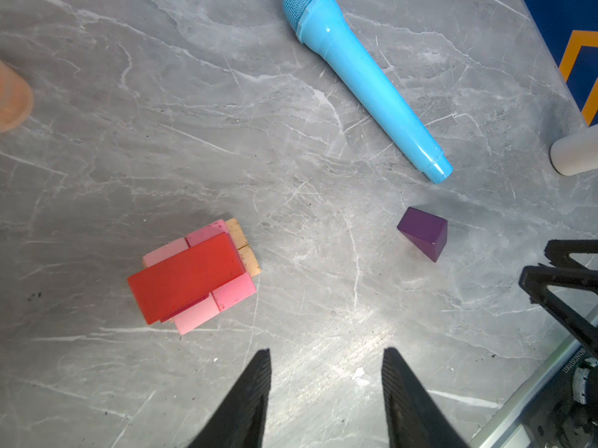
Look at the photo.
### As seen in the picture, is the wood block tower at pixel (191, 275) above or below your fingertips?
The wood block tower at pixel (191, 275) appears above the fingertips in the picture.

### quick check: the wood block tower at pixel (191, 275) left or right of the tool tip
To grasp the wood block tower at pixel (191, 275), the jaws have to slide left.

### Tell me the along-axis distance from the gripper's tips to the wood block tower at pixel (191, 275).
The gripper's remaining advance to be level with the wood block tower at pixel (191, 275) is 66 millimetres.

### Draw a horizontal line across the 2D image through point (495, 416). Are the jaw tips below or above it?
In the 2D image, the jaw tips are above point (495, 416).

